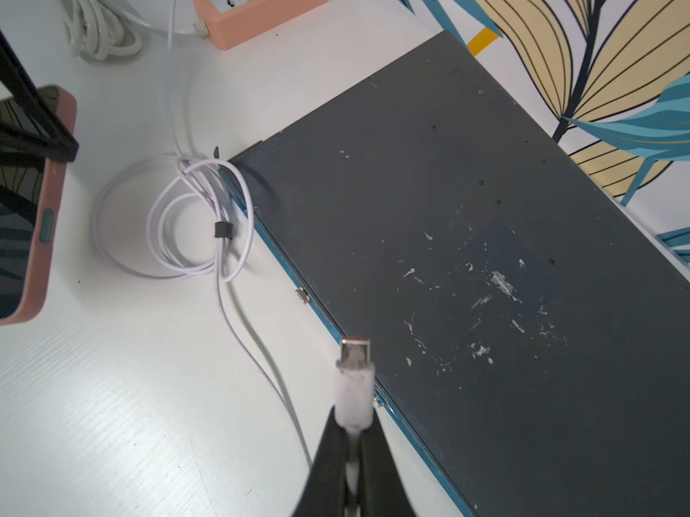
Which one is deeper in the image, the spot at (553,143) or the spot at (221,478)? Answer in a sentence.
Between the spot at (553,143) and the spot at (221,478), the one that lies farther from the camera is the spot at (553,143).

Distance from the spot at (415,230) to the spot at (120,326) in m? Answer in a sentence.
Measured in 3D, the distance from the spot at (120,326) to the spot at (415,230) is 0.261 metres.

Find the distance between the spot at (311,58) and the camera. In m, please. Answer in a sentence.
The estimated depth of the spot at (311,58) from the camera is 0.341 metres.

